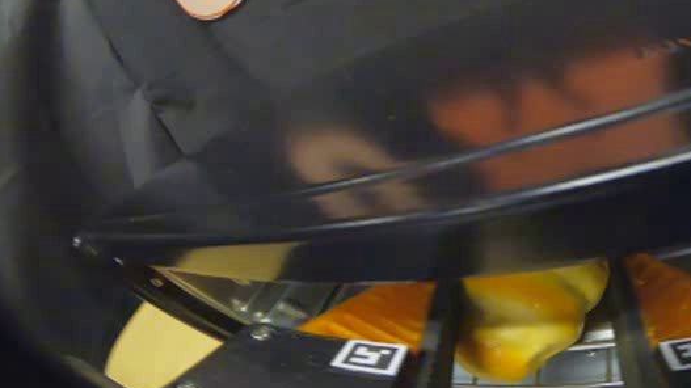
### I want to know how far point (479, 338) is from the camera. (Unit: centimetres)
About 12.0 centimetres.

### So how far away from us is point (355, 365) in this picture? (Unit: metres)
About 0.082 metres.

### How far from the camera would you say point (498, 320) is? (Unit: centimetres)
About 11.6 centimetres.

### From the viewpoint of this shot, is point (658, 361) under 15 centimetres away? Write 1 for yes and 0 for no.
1

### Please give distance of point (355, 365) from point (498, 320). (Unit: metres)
About 0.055 metres.

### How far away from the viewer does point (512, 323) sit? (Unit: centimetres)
About 11.4 centimetres.

